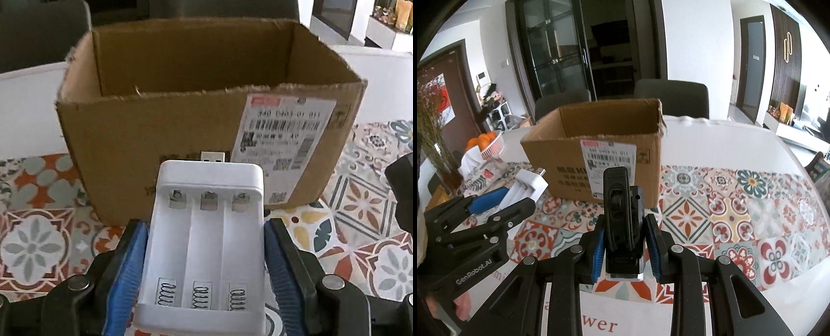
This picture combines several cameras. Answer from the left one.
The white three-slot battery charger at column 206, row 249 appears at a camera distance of 117 millimeters.
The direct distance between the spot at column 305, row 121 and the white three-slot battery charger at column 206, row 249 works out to 147 millimeters.
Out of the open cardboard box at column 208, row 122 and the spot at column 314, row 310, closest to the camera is the spot at column 314, row 310.
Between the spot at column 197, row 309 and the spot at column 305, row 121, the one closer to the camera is the spot at column 197, row 309.
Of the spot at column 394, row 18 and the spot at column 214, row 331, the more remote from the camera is the spot at column 394, row 18.
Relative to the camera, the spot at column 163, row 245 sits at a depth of 117 millimeters.
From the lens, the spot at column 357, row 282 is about 251 millimeters away.
